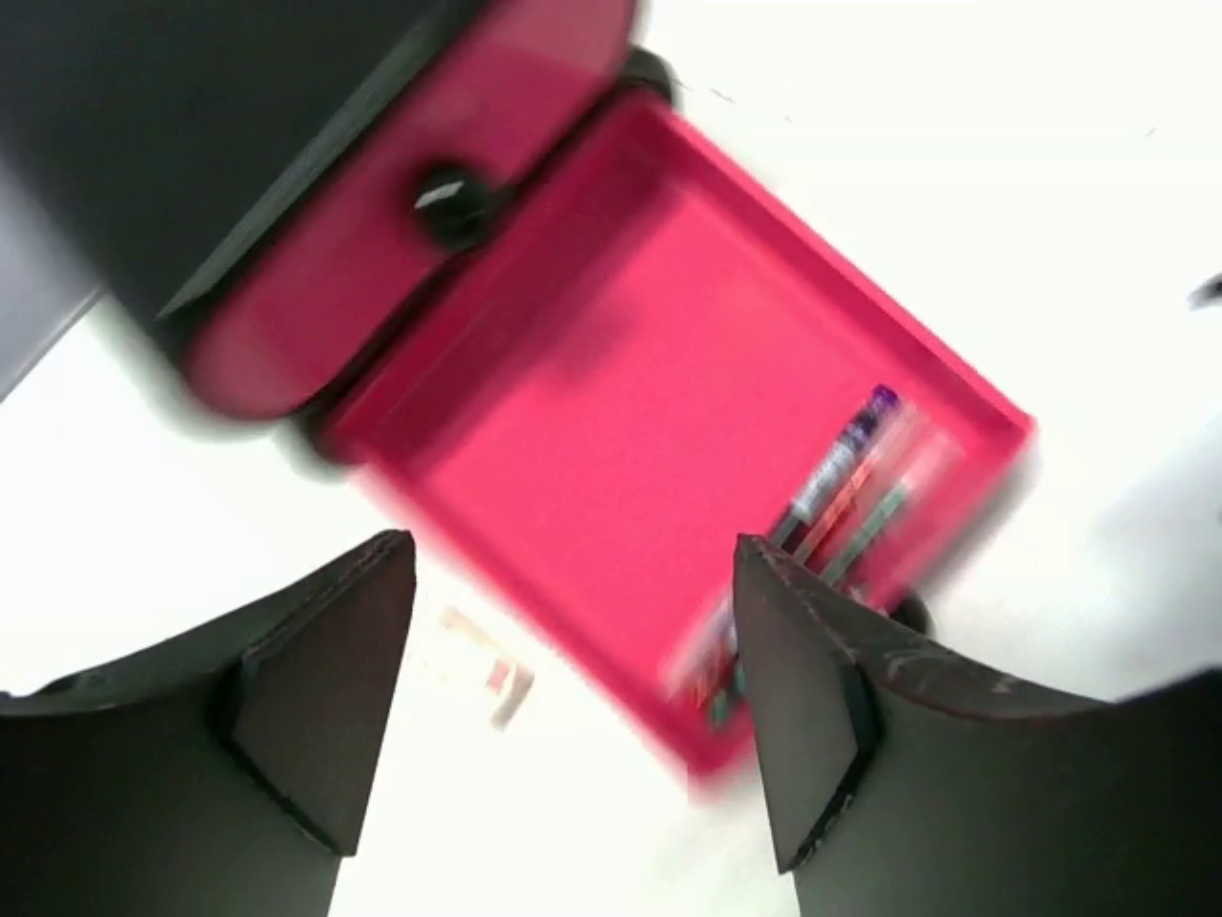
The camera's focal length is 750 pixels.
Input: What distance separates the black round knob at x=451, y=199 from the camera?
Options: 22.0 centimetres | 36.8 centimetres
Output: 22.0 centimetres
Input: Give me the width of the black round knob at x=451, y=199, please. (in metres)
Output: 0.025 metres
